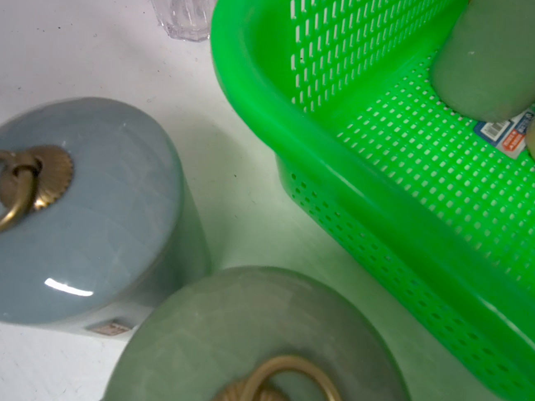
Question: If the camera were level and pointing due north, would the grey-blue tea canister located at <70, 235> be toward the west or east? Format: JSON
Answer: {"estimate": "west"}

Question: Poking the grey-blue tea canister so it moves toward the image's vertical centre line: left or right side? Format: JSON
Answer: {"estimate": "left"}

Question: Which side of the green basket located at <514, 263> do I nudge, right or left, so it ends up farther from the middle of the image? Format: JSON
Answer: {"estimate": "left"}

